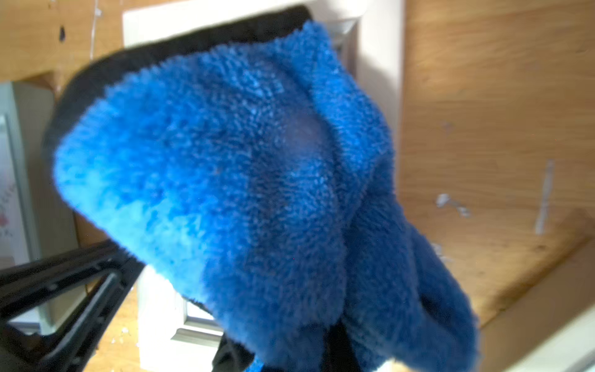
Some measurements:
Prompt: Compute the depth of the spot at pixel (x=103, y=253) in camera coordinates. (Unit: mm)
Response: Roughly 103 millimeters.

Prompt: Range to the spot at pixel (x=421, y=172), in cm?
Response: 10.4 centimeters from the camera.

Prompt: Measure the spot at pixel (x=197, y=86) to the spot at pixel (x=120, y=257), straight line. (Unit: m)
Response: Around 0.104 meters.

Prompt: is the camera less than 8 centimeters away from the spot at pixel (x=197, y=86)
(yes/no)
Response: yes

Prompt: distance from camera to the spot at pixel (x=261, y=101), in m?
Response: Somewhere near 0.059 meters.

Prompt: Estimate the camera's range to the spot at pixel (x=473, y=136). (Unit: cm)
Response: That's 9.9 centimeters.

